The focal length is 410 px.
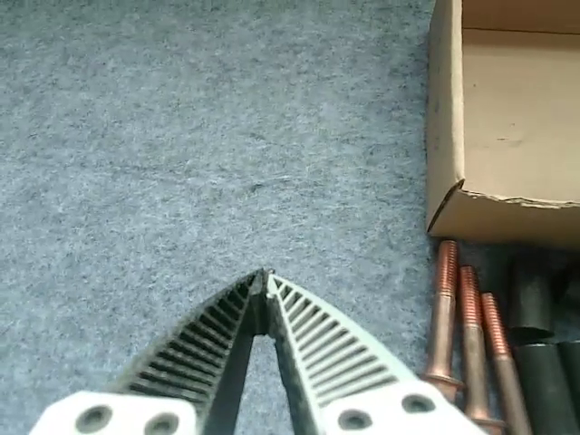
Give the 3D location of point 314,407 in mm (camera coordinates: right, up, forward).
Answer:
(5, -36, 78)

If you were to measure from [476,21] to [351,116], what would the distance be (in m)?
0.104

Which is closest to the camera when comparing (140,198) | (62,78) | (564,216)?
(564,216)

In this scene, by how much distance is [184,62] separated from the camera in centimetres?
27.7

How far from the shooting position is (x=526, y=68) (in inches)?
9.65

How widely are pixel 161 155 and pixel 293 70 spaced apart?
0.328 feet

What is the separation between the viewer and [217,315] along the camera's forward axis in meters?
0.108

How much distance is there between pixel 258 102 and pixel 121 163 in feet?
0.298

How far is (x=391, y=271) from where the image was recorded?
0.201 metres

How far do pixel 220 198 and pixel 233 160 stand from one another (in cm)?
2.6

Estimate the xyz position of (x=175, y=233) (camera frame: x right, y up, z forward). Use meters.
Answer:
(-0.062, -0.009, 0.222)

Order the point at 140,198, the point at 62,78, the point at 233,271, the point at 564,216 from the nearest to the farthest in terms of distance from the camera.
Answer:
1. the point at 564,216
2. the point at 233,271
3. the point at 140,198
4. the point at 62,78

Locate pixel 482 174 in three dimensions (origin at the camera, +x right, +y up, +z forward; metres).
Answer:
(0.102, 0.022, 0.217)

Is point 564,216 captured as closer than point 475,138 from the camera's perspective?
Yes

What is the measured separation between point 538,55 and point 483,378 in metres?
0.196

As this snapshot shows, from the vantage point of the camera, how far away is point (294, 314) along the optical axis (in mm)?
110

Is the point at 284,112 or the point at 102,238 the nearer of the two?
the point at 102,238

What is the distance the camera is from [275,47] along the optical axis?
0.905 ft

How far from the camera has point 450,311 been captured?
0.182 meters

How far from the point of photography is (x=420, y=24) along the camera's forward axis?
0.899 feet

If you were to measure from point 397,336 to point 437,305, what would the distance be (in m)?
0.023

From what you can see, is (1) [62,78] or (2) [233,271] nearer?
(2) [233,271]

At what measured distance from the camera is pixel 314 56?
0.881 feet
